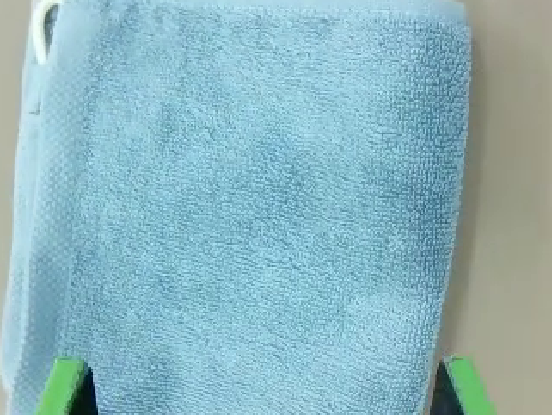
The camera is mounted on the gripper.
Depth to the surface at (375, 350), please.
Answer:
Approximately 7.7 inches.
Please tell me the depth of the surface at (406, 128) as seen from the camera.
Answer:
I'd estimate 7.1 inches.
Given 3.9 inches, is the surface at (497, 205) nearer the camera than that?
Answer:
Nope.
